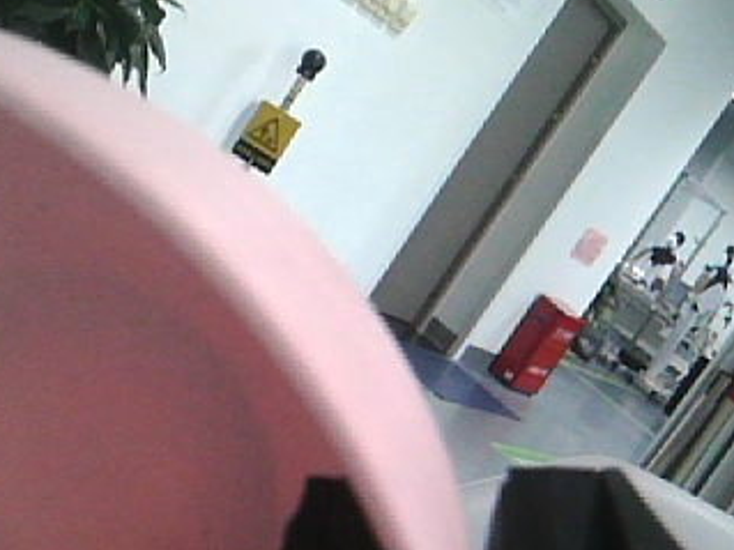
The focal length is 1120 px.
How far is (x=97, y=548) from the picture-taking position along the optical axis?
0.512 ft

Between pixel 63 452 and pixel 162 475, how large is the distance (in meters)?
0.014

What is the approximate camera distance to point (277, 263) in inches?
3.71

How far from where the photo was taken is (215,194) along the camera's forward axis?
0.314ft

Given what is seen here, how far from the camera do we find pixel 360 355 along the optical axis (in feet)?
0.317

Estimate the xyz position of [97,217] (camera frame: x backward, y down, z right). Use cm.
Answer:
(-13.8, -0.7, -3.2)

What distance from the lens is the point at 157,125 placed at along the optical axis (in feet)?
0.336

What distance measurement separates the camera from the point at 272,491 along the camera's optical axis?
0.149 meters

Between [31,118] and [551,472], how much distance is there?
0.194 feet

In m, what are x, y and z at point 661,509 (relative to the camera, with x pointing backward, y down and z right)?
(-0.943, 0.199, 0.249)

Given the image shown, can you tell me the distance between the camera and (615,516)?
100 millimetres

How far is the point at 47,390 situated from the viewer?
15.2 cm

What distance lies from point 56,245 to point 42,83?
0.173 feet

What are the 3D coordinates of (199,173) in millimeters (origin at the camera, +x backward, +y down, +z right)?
(-98, -9, -14)

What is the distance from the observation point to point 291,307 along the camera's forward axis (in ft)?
0.291
